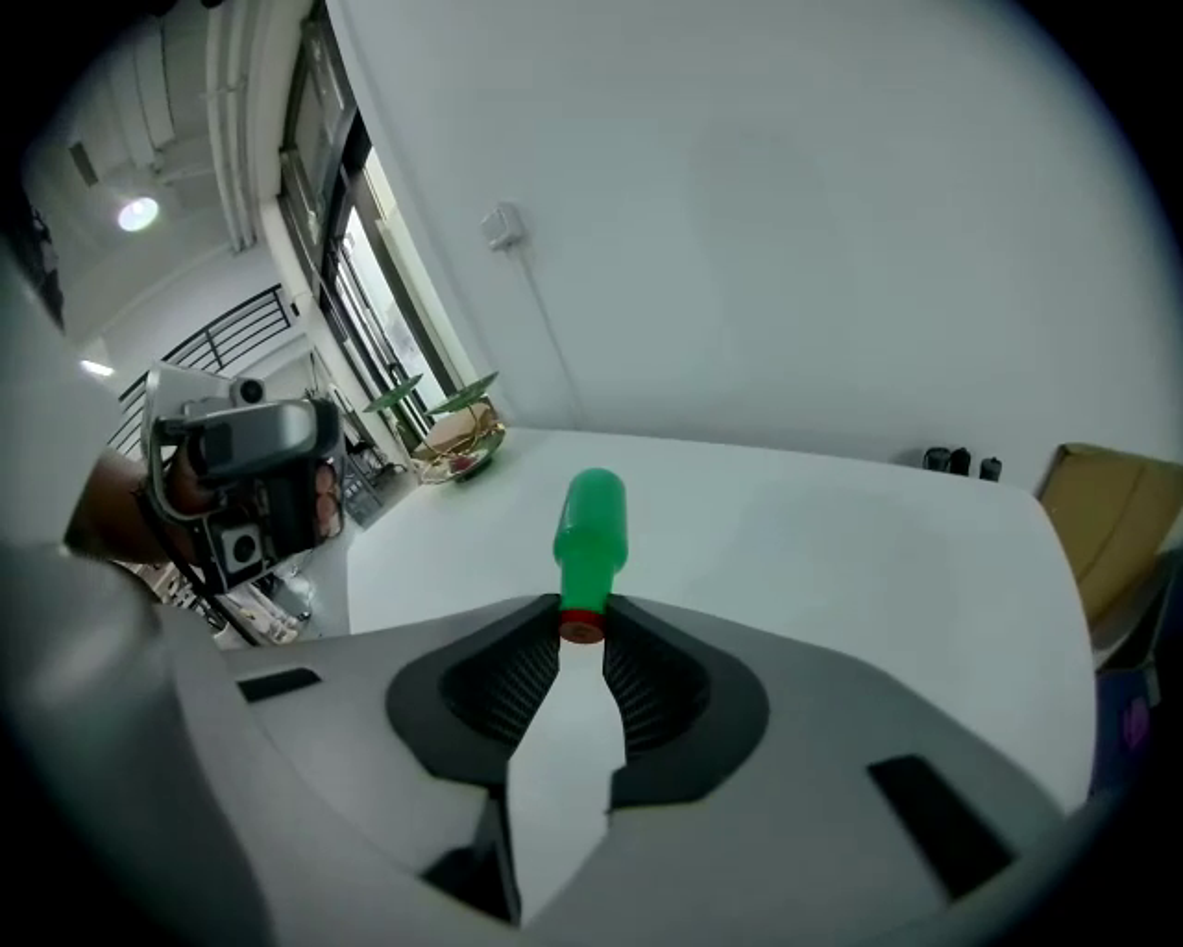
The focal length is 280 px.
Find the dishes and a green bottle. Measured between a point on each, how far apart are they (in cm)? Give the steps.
Dishes: pixel (466, 463), depth ≈ 65.1 cm
Green bottle: pixel (592, 528), depth ≈ 11.9 cm
Difference across the image ≈ 29.2 cm
Depth difference = 65.1 - 11.9 = 53.2 cm
Straight-line distance = √(difference across the image² + depth difference²) = √(29.2² + 53.2²) = 60.7 cm
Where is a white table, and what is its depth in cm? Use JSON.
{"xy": [832, 539], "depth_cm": 21.9}
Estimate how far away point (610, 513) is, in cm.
12.8
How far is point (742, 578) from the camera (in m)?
0.236
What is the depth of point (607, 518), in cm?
12.5
